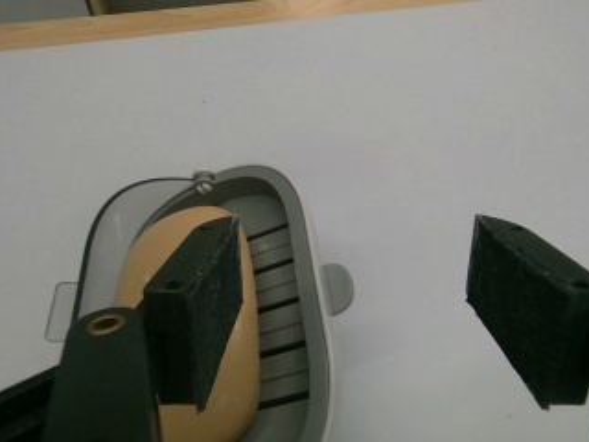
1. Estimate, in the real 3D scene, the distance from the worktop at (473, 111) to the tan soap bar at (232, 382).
The real-world distance between the worktop at (473, 111) and the tan soap bar at (232, 382) is approximately 10.2 inches.
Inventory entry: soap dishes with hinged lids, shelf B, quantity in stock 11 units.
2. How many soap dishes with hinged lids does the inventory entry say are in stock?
The entry says 11 units are in stock.
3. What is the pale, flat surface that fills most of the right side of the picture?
It is a white tabletop.
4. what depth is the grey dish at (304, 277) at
From the lens, the grey dish at (304, 277) is about 5.9 inches away.
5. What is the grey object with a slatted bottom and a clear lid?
It is a soap dish.
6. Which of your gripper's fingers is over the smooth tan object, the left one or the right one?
The left one.
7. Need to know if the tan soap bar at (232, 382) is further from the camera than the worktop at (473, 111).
No
